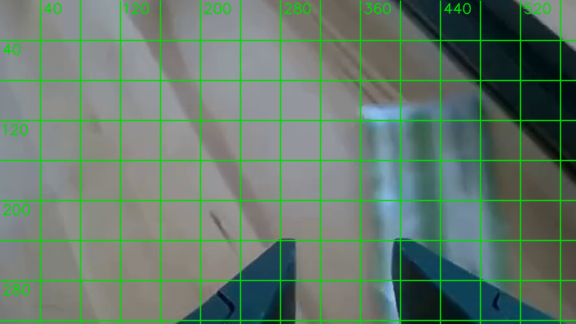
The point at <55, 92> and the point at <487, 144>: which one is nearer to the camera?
the point at <487, 144>

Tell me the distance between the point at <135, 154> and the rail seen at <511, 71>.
approximately 158mm

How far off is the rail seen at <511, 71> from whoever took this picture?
approximately 126mm

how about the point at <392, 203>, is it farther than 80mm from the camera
yep

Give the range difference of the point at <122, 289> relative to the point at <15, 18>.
approximately -89mm

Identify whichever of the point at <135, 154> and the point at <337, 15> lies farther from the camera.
the point at <135, 154>

